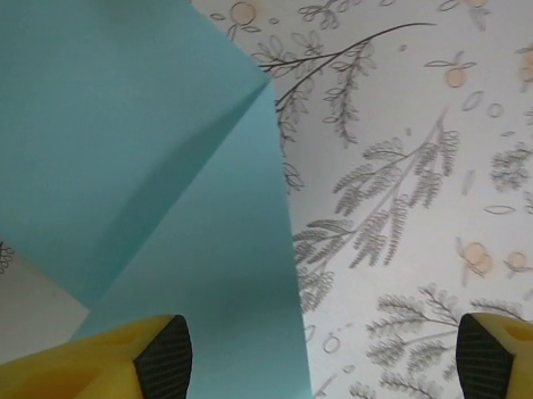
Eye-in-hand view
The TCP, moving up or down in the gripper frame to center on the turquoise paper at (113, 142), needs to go 27 mm up.
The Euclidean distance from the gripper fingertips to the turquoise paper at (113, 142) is 74 mm.
